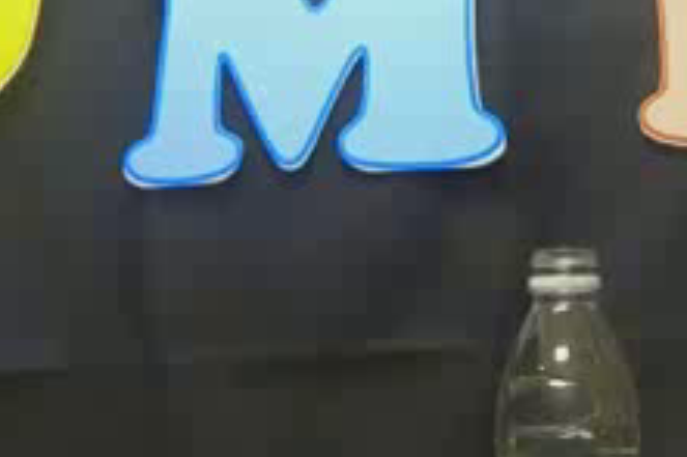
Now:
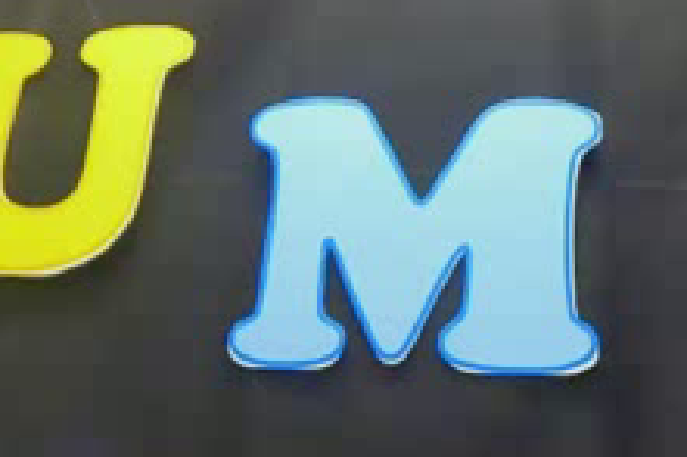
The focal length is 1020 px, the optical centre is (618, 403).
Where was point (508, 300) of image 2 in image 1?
[409, 96]
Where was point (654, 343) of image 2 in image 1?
[565, 134]
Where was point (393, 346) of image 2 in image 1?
[292, 151]
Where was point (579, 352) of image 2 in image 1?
[485, 143]
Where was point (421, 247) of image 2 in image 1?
[317, 51]
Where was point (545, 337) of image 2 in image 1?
[449, 130]
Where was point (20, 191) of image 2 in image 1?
out of view
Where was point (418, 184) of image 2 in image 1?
out of view
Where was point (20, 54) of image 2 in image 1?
out of view
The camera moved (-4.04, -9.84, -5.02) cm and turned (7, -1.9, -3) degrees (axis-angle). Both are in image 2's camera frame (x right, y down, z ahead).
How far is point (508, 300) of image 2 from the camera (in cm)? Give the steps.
In image 1: (409, 96)
Lens distortion: too large to triangulate
Depth ≈ 94.0 cm
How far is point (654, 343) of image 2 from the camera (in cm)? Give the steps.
In image 1: (565, 134)
Lens distortion: too large to triangulate
Depth ≈ 93.7 cm
